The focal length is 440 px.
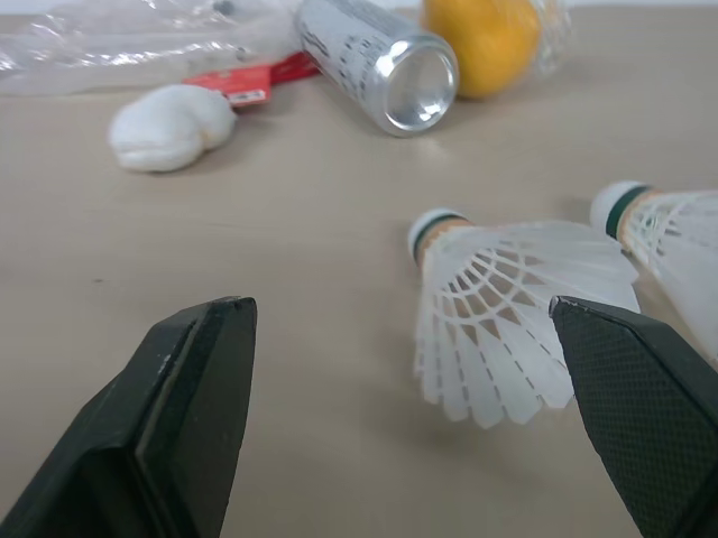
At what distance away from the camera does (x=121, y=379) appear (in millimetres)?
62

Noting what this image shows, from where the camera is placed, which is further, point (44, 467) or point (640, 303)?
point (640, 303)

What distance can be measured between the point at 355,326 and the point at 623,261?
0.09 meters

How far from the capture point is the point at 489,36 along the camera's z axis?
24.7 cm

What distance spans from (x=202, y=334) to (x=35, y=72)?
0.41 m

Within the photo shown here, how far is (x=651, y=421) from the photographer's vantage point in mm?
67

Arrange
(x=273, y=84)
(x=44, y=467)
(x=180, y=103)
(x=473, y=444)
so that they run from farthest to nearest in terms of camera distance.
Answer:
(x=273, y=84), (x=180, y=103), (x=473, y=444), (x=44, y=467)

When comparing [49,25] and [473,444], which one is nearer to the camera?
[473,444]

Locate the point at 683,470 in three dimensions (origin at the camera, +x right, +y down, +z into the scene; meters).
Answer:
(0.046, 0.028, 0.061)

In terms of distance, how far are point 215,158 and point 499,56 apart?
17.3cm

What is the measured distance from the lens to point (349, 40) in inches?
10.28

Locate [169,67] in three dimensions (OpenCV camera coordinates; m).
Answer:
(-0.152, -0.162, 0.351)

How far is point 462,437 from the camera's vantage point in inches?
4.54

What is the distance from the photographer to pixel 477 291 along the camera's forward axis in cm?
15.2

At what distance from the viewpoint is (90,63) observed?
35.6 cm

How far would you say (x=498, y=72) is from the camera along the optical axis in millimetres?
256

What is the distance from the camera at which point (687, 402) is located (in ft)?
0.20

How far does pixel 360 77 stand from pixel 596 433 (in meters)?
0.22

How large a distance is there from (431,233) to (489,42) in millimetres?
152

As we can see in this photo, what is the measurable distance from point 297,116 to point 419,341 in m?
0.20

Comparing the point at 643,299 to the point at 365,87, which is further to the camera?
the point at 365,87

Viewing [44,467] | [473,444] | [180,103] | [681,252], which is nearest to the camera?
[44,467]

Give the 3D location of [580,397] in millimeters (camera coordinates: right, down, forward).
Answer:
(45, 26, 88)
